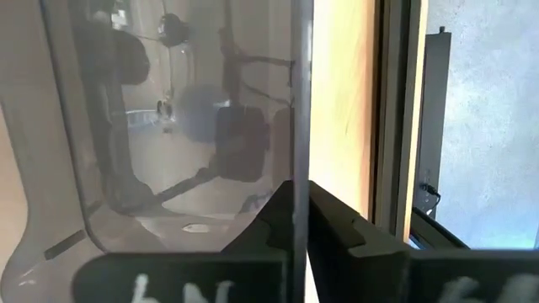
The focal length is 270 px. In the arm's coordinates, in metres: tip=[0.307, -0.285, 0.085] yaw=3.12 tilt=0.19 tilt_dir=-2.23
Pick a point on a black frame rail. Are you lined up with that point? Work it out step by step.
Black frame rail: pixel (396, 119)
Spot straight below the gripper: (271, 153)
Gap right in the picture: about 0.086 m
Gap up in the picture: about 0.024 m
Picture right, in the arm's axes = (cos(yaw), sin(yaw)) = (cos(3.12), sin(3.12)) = (-1.000, 0.022)
Picture up, in the arm's axes = (-sin(yaw), cos(yaw)) = (-0.022, -1.000)
Move = gap right * picture right + gap up * picture up = 0.086 * (-1.000, 0.022) + 0.024 * (-0.022, -1.000) = (-0.087, -0.022) m
Target = tip + move = (0.307, -0.285) + (-0.087, -0.022) = (0.220, -0.307) m
Length of the move = sqrt((-0.087)^2 + (-0.022)^2) = 0.090 m
Lined up (within 0.02 m)? 0.090 >= 0.02, so no
